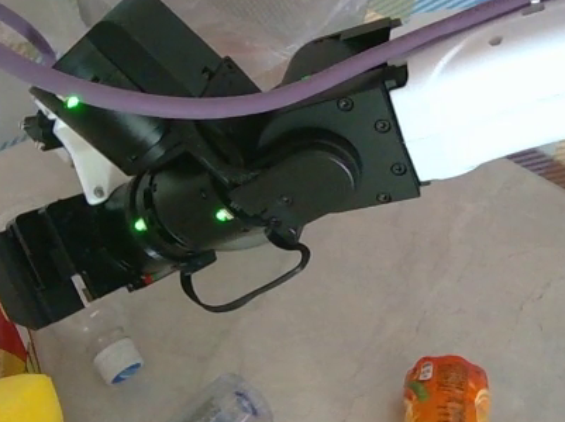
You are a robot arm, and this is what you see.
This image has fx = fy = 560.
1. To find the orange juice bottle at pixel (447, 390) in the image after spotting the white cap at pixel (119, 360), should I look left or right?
Right
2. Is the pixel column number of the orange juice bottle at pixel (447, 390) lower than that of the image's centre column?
No
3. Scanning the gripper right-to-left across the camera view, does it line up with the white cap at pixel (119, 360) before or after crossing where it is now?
After
